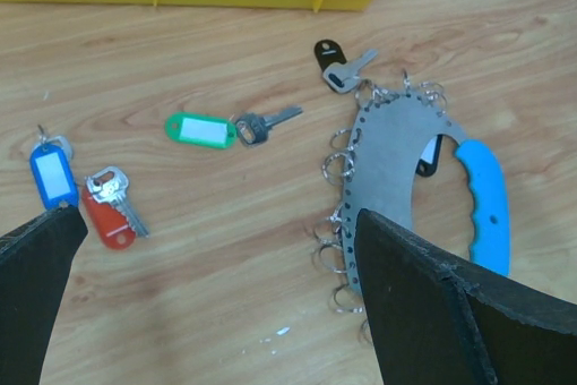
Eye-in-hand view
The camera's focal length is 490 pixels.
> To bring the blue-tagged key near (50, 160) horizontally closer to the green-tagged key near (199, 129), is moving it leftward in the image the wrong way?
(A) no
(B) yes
(B) yes
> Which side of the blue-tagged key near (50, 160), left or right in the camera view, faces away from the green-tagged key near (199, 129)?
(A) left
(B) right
(A) left
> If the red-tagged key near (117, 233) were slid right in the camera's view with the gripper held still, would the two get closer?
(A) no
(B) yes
(B) yes
